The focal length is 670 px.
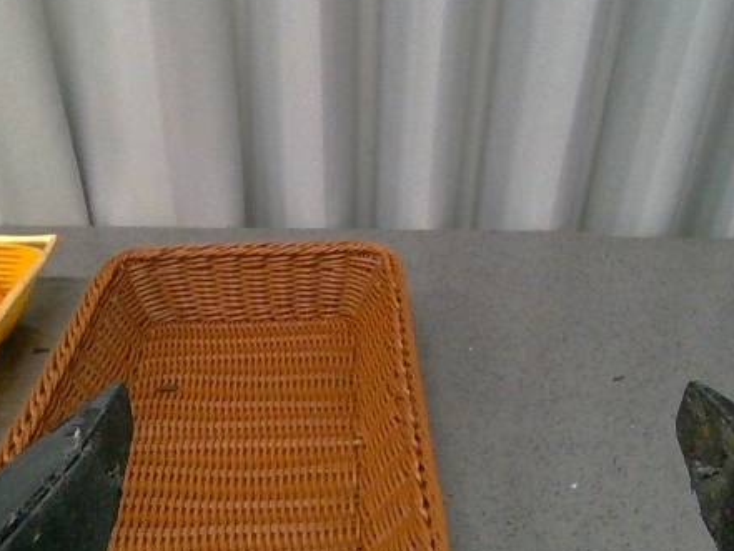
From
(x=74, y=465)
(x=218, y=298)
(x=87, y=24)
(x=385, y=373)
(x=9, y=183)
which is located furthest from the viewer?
(x=9, y=183)

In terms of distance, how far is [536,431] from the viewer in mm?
478

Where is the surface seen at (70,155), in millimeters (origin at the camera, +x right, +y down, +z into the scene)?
(-315, -127, 683)

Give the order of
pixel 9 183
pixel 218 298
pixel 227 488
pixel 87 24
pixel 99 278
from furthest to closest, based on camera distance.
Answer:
pixel 9 183, pixel 87 24, pixel 218 298, pixel 99 278, pixel 227 488

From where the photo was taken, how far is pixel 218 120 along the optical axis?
0.666m

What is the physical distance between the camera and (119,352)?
1.634ft

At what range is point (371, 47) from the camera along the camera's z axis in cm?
66.4

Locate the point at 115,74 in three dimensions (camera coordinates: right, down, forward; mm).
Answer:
(-248, -198, 633)

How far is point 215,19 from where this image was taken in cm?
61.3

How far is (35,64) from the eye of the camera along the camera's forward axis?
2.023 ft

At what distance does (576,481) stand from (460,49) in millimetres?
414

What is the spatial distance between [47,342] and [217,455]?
218 millimetres

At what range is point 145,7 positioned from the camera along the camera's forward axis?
23.06 inches

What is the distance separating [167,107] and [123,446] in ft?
1.959

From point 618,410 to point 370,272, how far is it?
0.215m

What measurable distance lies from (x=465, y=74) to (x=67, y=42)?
398mm

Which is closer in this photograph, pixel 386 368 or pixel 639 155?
pixel 386 368

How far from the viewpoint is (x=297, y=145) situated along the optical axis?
0.690 metres

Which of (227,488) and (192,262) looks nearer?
(227,488)

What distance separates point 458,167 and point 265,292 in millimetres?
286

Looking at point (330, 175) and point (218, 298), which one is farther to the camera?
point (330, 175)

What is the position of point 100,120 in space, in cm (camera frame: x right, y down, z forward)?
(-27.6, -16.1, 66.8)

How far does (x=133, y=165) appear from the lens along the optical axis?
2.260 ft
